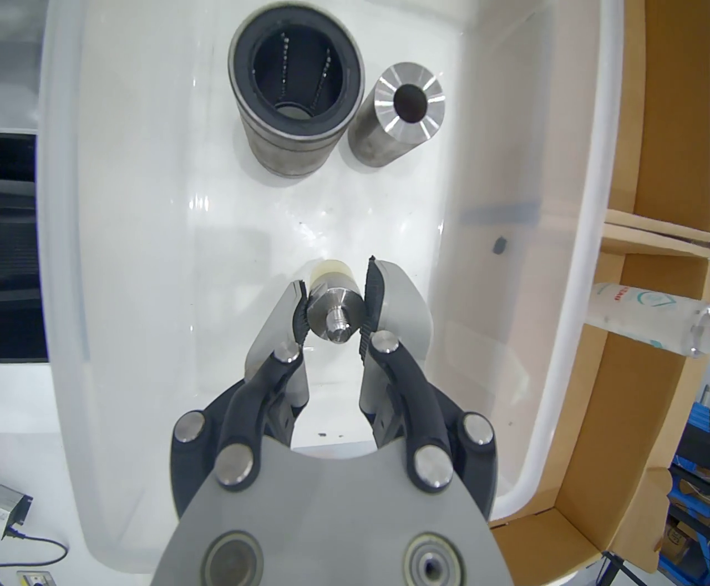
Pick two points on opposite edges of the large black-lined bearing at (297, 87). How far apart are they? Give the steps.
True size ≈ 5.0 cm
Edge pixels: (237, 105), (363, 68)
Apparent size = √((363 - 237)² + (105 - 68)²) = 131 px
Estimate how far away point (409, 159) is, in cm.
18.4
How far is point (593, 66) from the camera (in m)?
0.100
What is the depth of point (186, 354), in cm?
17.2
